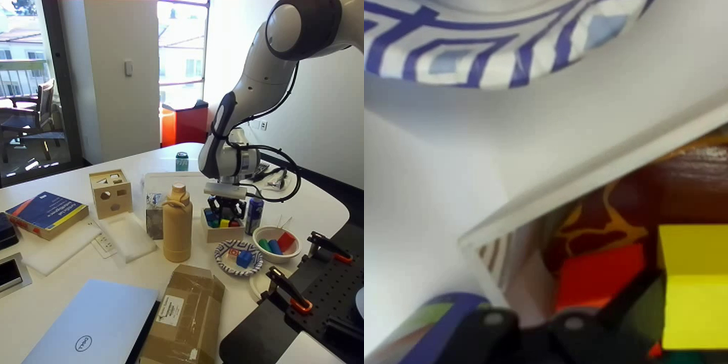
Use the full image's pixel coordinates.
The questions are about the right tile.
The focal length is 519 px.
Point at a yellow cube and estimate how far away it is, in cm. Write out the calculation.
Pixel: (713, 287)
Endpoints: (712, 224), (713, 350)
Span in pixels = sqrt((713 - 712)^2 + (350 - 224)^2) = 126 px
True span ≈ 4.0 cm
Distance from the camera = focal length * true span / span in pixels = 519 * 4.0 / 126 = 16.5 cm
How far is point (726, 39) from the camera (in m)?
0.19
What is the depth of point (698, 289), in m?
0.15
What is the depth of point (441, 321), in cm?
18.5
